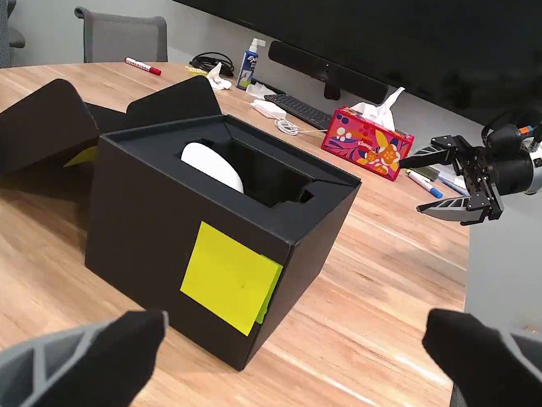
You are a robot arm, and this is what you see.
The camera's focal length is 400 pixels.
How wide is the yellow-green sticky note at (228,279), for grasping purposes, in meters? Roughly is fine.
Roughly 0.08 m.
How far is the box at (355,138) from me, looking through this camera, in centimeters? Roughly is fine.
Roughly 109 cm.
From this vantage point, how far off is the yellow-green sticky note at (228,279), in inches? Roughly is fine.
Roughly 14 in.
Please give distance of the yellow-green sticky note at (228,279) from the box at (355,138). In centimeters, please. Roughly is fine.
Roughly 82 cm.
